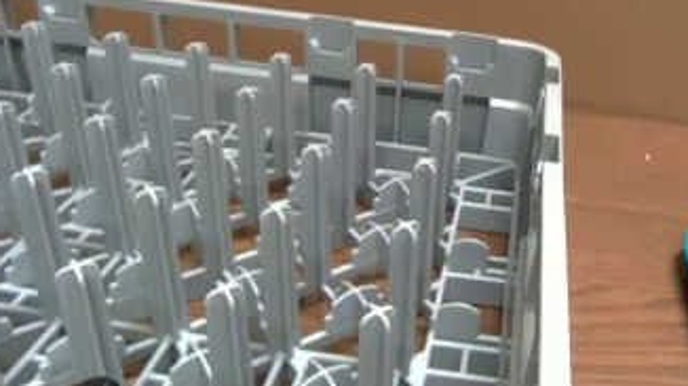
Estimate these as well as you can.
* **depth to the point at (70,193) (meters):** 0.435
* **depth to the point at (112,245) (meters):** 0.381
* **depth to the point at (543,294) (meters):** 0.211
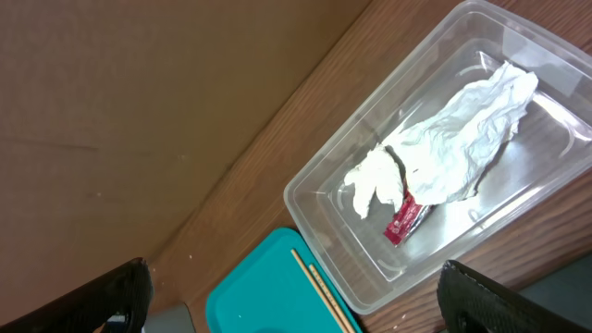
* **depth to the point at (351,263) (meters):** 0.457
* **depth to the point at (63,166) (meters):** 0.426
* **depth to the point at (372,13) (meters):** 0.480
